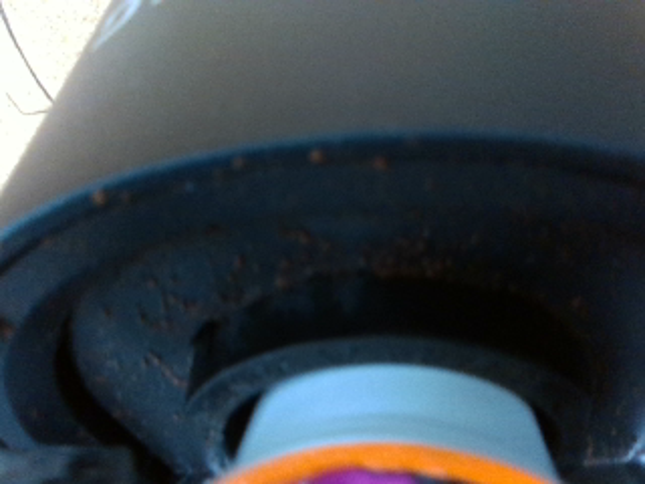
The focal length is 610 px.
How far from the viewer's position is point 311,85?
0.168 feet

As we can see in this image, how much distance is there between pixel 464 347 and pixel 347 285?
0.049 feet

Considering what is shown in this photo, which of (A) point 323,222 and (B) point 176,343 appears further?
(B) point 176,343

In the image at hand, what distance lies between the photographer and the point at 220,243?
68 millimetres

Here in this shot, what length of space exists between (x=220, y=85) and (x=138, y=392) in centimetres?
6.0

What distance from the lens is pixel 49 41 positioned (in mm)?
348

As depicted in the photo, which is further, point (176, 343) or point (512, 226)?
point (176, 343)

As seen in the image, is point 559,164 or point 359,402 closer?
point 559,164

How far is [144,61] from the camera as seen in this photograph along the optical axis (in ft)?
0.211

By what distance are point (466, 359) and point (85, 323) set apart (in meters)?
0.049

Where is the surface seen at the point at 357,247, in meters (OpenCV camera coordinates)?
(0.003, 0.001, 0.068)

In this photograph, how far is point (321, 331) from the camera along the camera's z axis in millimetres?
71

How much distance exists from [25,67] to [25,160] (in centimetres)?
33.9

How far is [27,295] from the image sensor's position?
0.064m

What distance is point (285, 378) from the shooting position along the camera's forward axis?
75 millimetres

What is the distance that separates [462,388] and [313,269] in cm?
2.2

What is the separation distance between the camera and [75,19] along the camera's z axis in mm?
337

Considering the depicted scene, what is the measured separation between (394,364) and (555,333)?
0.021 m

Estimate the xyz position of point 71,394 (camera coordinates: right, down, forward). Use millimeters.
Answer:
(-39, 23, 92)

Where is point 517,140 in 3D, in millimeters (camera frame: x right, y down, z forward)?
(14, -8, 46)

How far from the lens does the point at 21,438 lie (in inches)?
3.56
